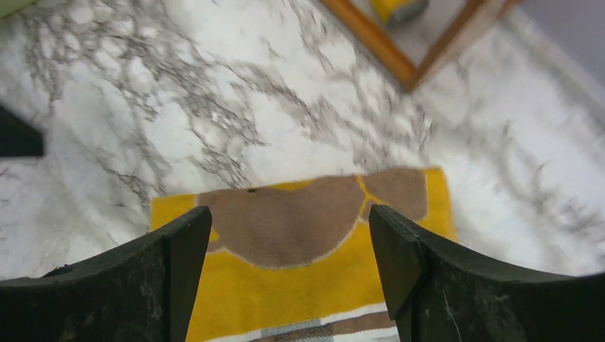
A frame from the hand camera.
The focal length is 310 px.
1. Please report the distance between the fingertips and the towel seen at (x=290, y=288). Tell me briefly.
Around 0.12 m, I'd say.
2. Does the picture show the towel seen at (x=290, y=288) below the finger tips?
Yes.
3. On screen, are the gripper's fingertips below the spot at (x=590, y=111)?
Yes.
